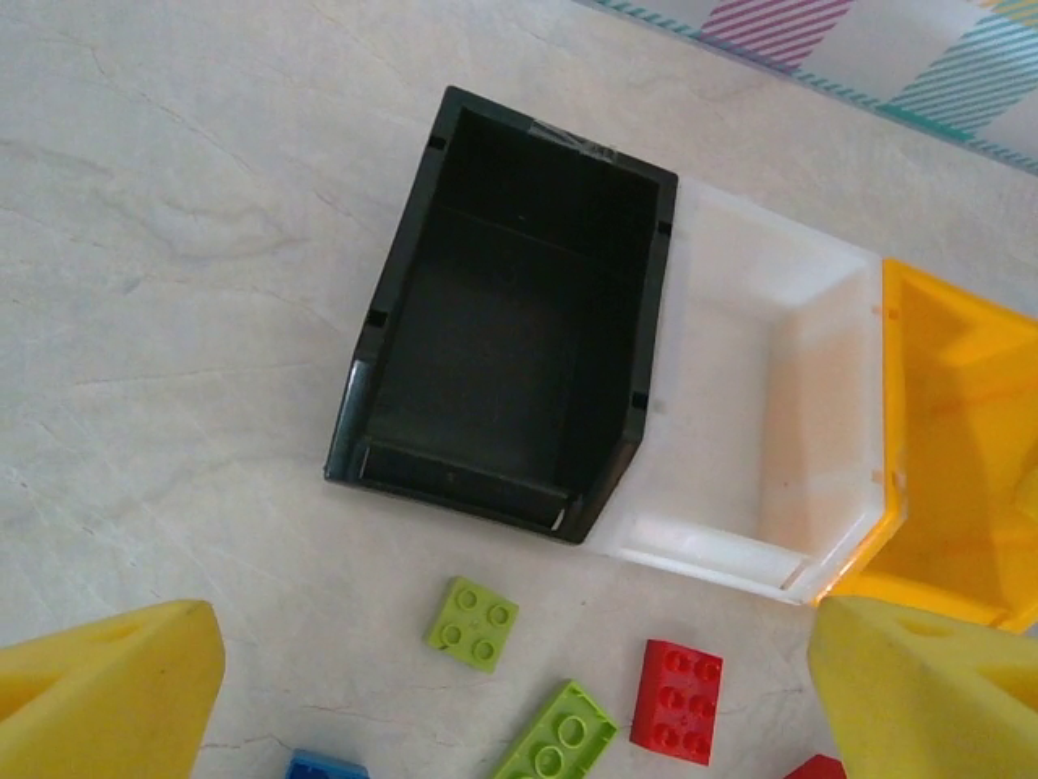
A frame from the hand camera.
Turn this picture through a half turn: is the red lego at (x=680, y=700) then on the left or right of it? left
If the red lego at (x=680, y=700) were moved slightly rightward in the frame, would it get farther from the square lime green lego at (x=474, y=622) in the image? yes
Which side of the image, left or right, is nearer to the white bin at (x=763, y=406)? right
